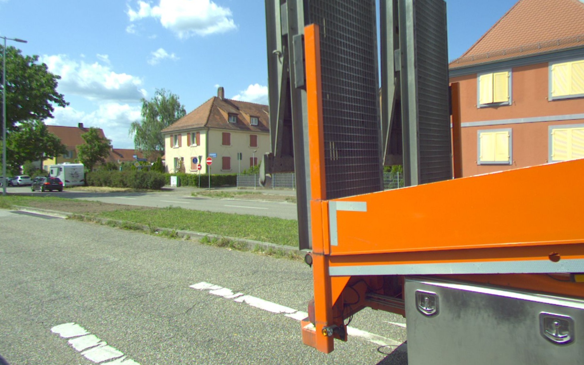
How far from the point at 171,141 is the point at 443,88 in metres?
45.7

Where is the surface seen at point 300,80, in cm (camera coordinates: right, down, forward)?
(5, -61, 234)

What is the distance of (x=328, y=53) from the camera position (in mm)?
2272

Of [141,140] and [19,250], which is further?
[141,140]

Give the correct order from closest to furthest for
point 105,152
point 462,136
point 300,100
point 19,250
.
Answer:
point 300,100 → point 462,136 → point 19,250 → point 105,152

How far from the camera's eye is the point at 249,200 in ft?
74.7

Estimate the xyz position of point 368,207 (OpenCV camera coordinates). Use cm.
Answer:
(344, 108, 1730)

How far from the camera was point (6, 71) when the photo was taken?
2513 centimetres

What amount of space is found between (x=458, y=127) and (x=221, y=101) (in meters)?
46.2

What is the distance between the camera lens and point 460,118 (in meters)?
4.08

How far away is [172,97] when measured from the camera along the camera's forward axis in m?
59.2

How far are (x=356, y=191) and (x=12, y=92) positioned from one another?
2561cm

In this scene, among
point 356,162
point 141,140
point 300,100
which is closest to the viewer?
point 300,100

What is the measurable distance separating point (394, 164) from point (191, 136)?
89.4ft

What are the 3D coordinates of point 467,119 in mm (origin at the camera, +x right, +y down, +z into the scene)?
(1889, -657, 4105)

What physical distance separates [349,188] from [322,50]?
23.9 metres

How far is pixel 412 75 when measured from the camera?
11.4 ft

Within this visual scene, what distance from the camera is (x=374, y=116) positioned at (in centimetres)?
4049

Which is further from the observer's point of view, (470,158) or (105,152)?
(105,152)

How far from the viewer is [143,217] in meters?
11.4

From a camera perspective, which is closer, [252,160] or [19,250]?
[19,250]

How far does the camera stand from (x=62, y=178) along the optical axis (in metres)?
44.1

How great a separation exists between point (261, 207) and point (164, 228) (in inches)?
347
